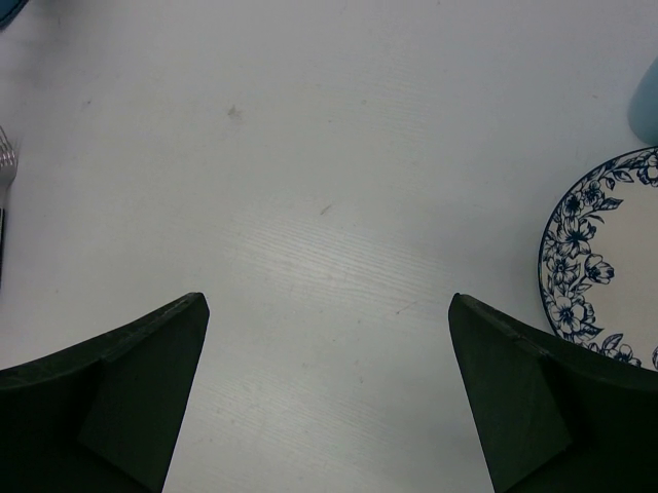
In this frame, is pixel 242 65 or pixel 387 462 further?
pixel 242 65

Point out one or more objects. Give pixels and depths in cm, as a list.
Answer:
- light blue cup (647, 98): 31.8 cm

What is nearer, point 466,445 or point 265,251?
point 466,445

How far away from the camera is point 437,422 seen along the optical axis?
1.103 feet

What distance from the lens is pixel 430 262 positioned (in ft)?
1.188

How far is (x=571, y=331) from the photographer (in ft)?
1.047

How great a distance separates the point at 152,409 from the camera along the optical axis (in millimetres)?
105

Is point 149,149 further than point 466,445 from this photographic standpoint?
Yes

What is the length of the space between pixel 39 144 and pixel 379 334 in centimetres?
45.8

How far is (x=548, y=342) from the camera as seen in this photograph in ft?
0.306

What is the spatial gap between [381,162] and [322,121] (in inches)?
3.01

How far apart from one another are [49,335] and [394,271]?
0.370 metres

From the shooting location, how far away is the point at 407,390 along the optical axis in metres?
0.345

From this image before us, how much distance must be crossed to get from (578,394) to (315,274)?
31.5 centimetres

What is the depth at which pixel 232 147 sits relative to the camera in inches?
16.74

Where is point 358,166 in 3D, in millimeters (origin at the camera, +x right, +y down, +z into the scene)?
(32, -76, 393)

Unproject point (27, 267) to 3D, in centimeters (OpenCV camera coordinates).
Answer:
(-33.7, 2.6, 45.2)

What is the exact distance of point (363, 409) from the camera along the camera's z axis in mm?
349
